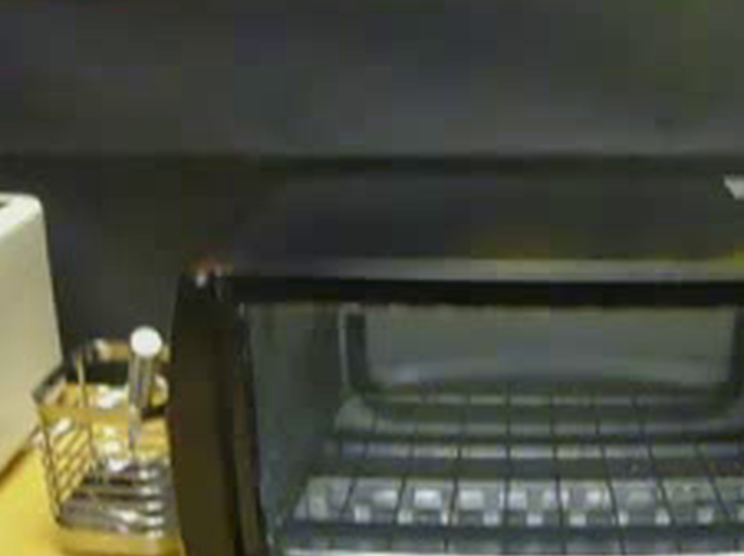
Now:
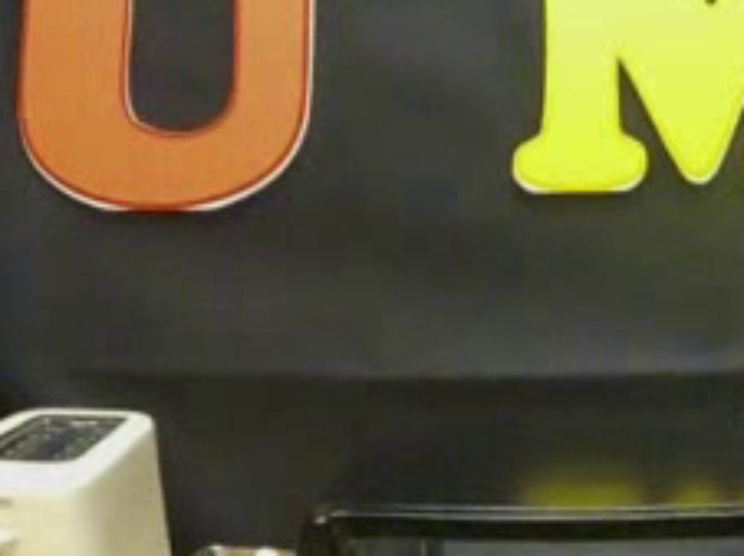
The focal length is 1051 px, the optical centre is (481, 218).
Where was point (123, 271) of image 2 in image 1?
[17, 44]
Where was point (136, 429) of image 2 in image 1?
[19, 212]
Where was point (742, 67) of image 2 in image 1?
out of view
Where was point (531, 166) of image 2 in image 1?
out of view
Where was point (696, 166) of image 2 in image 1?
out of view
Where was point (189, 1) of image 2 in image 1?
out of view
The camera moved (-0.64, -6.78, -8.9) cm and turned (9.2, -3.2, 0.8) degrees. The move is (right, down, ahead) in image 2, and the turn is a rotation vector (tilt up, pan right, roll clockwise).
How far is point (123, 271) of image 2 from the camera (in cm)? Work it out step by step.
Same point in image 1: (17, 44)
Lens distortion: too large to triangulate
Depth by eye ≈ 84.1 cm
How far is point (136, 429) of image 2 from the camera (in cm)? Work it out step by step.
Same point in image 1: (19, 212)
Lens distortion: too large to triangulate
Depth by eye ≈ 69.8 cm
